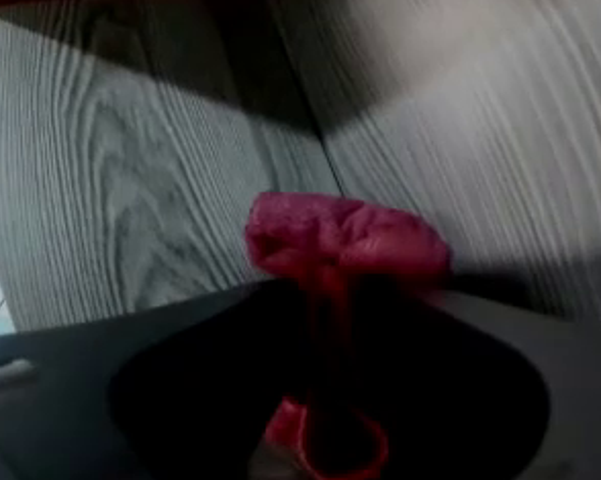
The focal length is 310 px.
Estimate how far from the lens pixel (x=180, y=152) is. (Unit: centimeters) In camera coordinates, pixel (x=180, y=152) has a depth of 10.9 cm.
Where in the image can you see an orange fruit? I can't spot any orange fruit.
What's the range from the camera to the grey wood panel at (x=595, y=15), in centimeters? The grey wood panel at (x=595, y=15) appears at a camera distance of 3.7 cm.
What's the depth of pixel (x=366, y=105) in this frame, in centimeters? From the viewpoint of this photo, pixel (x=366, y=105) is 10.6 cm away.
